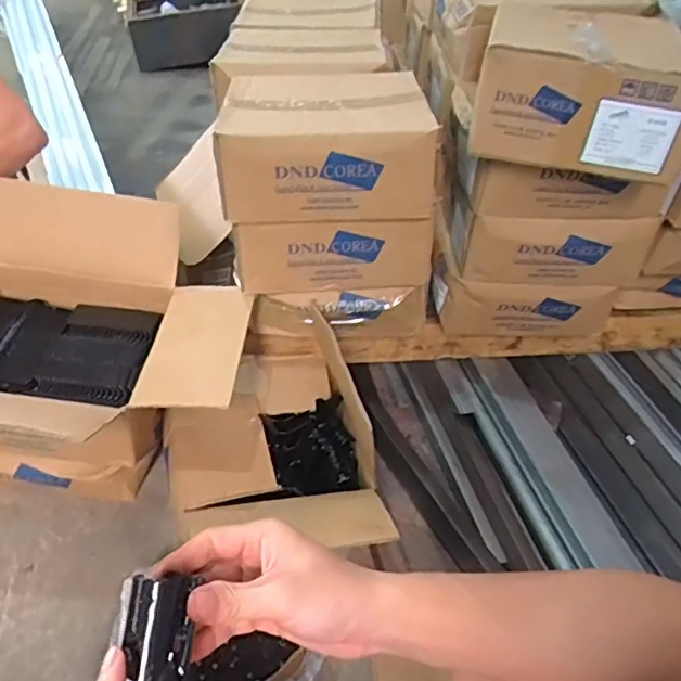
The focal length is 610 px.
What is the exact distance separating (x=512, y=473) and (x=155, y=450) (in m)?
0.599

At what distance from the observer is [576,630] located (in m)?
0.387

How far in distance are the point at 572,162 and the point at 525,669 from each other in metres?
0.667

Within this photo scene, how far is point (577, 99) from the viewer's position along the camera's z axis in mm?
761

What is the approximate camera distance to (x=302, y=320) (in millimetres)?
1072

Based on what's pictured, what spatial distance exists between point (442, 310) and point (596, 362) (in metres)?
0.370

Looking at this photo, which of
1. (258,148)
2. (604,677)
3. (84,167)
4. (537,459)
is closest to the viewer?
(604,677)

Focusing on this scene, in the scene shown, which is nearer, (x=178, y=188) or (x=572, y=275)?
(x=572, y=275)

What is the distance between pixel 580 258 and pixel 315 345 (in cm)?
47.1

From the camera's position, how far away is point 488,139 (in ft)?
2.711

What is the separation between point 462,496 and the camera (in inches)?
40.70

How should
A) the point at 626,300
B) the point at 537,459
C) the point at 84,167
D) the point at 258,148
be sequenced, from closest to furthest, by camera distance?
the point at 258,148, the point at 537,459, the point at 626,300, the point at 84,167

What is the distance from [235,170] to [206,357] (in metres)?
0.265

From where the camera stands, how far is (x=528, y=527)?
960 mm

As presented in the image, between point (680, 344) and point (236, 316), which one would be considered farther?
point (680, 344)

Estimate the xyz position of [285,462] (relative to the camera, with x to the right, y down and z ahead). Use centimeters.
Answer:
(-8.4, 18.8, 93.6)

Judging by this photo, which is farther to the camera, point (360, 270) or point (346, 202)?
point (360, 270)

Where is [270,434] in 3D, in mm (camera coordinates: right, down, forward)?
(-109, 146, 943)

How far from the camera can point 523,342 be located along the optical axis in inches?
46.28

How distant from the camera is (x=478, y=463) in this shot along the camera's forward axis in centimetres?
105.7

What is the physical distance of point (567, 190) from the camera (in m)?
0.902

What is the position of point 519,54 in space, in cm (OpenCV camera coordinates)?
(21.9, -34.8, 74.0)

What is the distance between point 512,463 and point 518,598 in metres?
0.675
